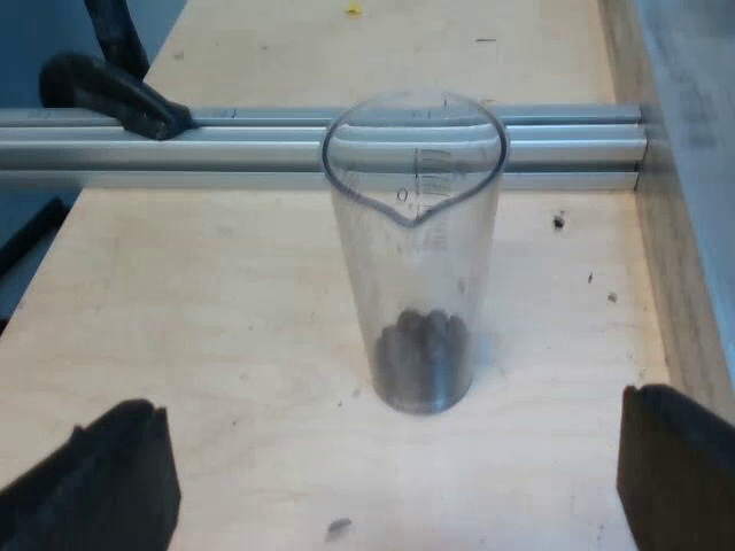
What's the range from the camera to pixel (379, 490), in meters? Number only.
0.242
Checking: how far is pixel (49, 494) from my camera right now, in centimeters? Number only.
8.3
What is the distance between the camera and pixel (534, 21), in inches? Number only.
17.4
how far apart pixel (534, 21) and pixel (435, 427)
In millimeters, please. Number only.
298
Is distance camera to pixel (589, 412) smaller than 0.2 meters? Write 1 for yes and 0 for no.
0
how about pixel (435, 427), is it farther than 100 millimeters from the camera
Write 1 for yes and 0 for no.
1
